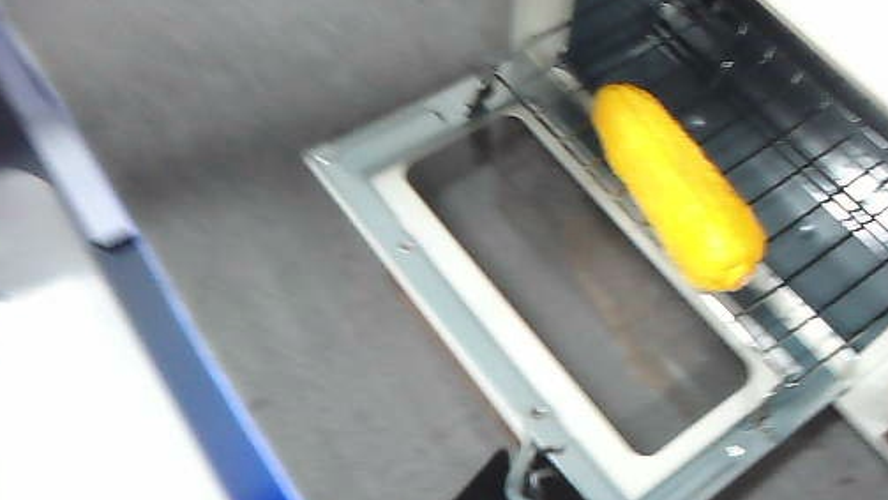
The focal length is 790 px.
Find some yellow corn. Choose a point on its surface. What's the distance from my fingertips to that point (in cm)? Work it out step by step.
Where the fingertips would meet: at (521, 469), depth ≈ 13.4 cm
Yellow corn: at (710, 234), depth ≈ 36.7 cm
Forward = object depth − fingertip depth = 36.7 − 13.4 = 23.3 cm
Right of the fingertips ≈ 8.7 cm
Down from the fingertips ≈ -6.3 cm
Straight-line distance = √(forward² + right² + down²) = √(23.3² + 8.7² + (-6.3)²) = 25.7 cm
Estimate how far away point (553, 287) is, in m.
0.488
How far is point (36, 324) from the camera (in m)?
0.436
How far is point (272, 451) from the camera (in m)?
0.421
